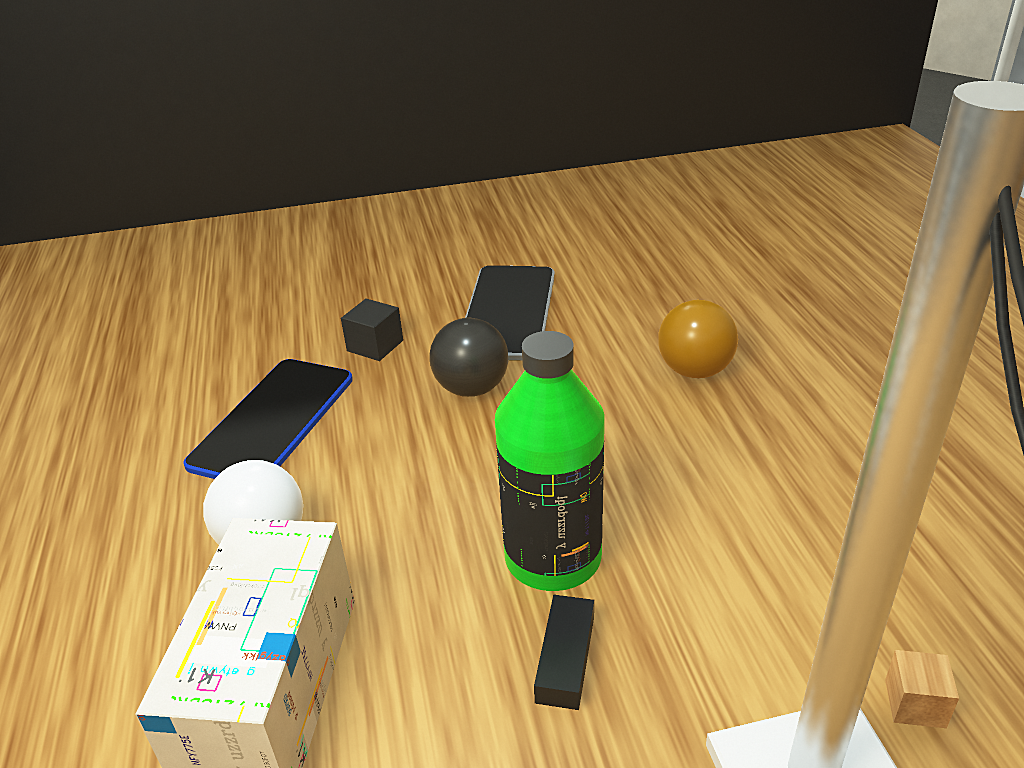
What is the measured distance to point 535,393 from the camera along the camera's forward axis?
1.727 ft

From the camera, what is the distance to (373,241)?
1.014 metres

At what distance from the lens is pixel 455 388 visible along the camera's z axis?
2.450ft

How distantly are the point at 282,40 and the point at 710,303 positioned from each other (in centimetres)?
56.6

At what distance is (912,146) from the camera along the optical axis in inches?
45.62

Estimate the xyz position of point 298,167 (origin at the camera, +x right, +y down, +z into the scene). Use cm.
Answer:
(-25.3, -25.6, 107.2)

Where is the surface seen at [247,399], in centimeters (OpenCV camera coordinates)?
(-22.6, 1.3, 77.3)

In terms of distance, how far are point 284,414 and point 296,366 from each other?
0.227 ft

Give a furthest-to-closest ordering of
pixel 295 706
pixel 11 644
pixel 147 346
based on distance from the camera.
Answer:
pixel 147 346
pixel 11 644
pixel 295 706

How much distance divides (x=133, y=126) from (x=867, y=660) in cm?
92.9

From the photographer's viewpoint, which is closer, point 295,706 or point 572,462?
point 295,706

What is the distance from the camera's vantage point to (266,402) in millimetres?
768

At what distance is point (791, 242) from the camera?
96.9cm

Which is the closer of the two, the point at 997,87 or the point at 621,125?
the point at 997,87

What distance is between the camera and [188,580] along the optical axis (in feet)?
2.041

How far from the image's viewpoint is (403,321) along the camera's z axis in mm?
877

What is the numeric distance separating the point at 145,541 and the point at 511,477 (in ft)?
0.946
